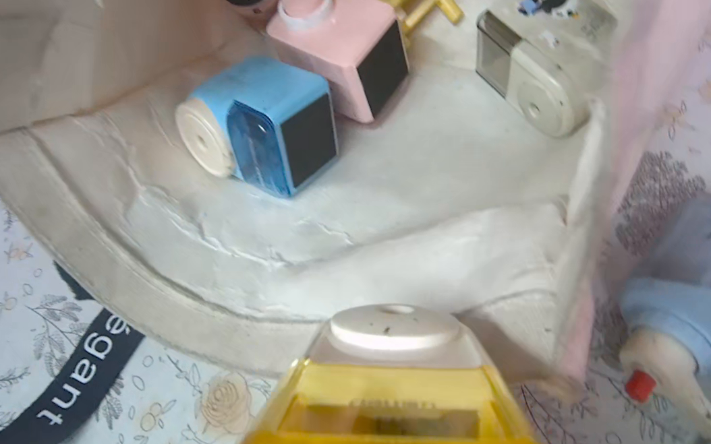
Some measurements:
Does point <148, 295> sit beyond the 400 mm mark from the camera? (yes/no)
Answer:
No
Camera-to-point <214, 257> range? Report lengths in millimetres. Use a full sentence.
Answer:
The depth of point <214, 257> is 269 mm.
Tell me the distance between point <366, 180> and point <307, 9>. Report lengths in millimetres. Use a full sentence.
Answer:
Between point <366, 180> and point <307, 9>, the distance is 109 mm.
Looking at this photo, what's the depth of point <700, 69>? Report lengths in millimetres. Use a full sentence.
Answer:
From where the picture was taken, point <700, 69> is about 295 mm away.
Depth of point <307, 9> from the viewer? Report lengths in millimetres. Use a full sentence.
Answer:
Relative to the camera, point <307, 9> sits at a depth of 294 mm.
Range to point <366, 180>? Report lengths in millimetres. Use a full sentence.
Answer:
Along the camera's viewing axis, point <366, 180> is 294 mm out.
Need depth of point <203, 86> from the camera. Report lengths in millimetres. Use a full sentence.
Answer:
The range from the camera to point <203, 86> is 280 mm.
